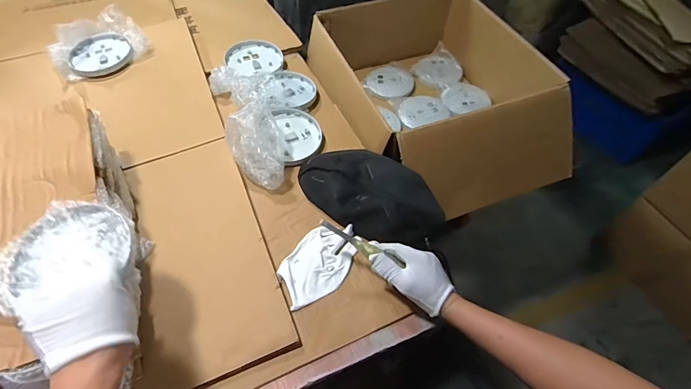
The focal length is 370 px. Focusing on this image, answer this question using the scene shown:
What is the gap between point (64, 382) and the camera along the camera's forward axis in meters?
0.323

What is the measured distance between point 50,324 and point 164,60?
2.257ft

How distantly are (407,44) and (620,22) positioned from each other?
2.624ft

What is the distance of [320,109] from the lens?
850mm

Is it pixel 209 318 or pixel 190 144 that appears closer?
pixel 209 318

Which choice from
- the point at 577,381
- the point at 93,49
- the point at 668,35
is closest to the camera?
the point at 577,381

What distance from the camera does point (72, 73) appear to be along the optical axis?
0.818 m

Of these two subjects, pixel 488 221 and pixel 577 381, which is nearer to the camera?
pixel 577 381

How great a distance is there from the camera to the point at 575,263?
122.3 centimetres

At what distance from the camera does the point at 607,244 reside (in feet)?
3.934

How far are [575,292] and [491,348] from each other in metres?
0.881

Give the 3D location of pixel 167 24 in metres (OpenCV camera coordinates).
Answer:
(-0.442, -0.423, 0.927)

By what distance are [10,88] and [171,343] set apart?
739mm

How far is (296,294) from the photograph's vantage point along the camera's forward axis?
569 millimetres

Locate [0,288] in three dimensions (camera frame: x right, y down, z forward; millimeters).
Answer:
(-380, 103, 409)

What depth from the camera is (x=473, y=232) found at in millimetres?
1351

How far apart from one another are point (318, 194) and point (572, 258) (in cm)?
99.9

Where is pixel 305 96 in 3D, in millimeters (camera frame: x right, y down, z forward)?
(-89, -219, 832)

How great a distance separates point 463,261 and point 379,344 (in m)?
0.914

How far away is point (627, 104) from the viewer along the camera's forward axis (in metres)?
1.357

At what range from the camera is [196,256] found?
0.590 metres

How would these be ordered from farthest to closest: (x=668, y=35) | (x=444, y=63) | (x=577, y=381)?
(x=668, y=35) → (x=444, y=63) → (x=577, y=381)

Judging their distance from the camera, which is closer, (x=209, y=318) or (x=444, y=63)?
(x=209, y=318)
